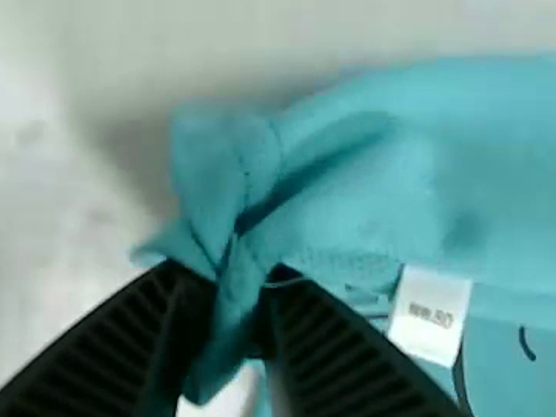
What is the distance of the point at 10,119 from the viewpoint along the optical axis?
194 mm

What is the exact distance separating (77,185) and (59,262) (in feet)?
0.084

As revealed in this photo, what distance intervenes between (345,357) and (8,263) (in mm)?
140

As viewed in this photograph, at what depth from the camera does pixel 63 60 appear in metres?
0.189

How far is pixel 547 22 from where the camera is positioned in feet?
0.631

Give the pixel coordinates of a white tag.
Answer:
(435, 313)

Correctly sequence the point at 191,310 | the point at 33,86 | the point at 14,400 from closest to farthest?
1. the point at 14,400
2. the point at 191,310
3. the point at 33,86

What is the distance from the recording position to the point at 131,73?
0.627 feet

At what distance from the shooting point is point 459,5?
189mm

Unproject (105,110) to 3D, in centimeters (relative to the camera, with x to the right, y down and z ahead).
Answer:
(-4.9, -2.8, 19.4)

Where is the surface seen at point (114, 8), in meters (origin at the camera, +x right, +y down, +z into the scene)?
(-0.044, -0.054, 0.185)

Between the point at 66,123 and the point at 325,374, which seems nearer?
the point at 325,374

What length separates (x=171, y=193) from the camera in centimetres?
20.4

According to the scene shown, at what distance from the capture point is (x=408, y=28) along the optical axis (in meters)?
0.191

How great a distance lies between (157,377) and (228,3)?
117 millimetres

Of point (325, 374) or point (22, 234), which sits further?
point (22, 234)

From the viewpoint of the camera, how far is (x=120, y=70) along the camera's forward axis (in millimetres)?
191
